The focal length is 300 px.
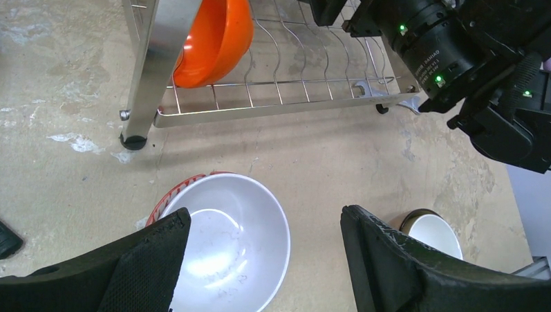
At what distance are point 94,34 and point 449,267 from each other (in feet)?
1.158

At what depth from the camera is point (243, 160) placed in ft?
1.135

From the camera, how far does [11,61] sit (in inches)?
10.35

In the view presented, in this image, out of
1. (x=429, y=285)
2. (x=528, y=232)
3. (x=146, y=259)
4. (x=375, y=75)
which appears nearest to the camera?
(x=429, y=285)

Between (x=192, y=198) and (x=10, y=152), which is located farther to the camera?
(x=10, y=152)

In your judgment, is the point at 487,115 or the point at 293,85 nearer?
the point at 487,115

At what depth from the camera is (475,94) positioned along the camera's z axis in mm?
242

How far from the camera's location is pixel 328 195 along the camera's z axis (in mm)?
393

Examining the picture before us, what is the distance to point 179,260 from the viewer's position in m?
0.133

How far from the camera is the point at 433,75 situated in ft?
0.810

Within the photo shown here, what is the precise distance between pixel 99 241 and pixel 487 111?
1.109ft

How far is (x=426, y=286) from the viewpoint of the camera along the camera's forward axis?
0.227 ft

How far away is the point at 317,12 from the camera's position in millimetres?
308

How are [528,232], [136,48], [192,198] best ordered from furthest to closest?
1. [528,232]
2. [136,48]
3. [192,198]

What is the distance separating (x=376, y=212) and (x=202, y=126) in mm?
274

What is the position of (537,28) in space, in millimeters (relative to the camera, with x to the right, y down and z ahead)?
(177, -86, 193)

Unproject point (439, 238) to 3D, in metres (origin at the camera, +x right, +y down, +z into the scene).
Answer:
(0.222, 0.111, 0.389)

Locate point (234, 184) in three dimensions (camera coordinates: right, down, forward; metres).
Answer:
(-0.033, 0.023, 0.238)

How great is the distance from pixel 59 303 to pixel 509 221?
79.0cm

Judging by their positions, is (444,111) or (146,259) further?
(444,111)

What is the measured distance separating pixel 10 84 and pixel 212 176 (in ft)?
0.648

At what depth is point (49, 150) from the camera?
260 mm
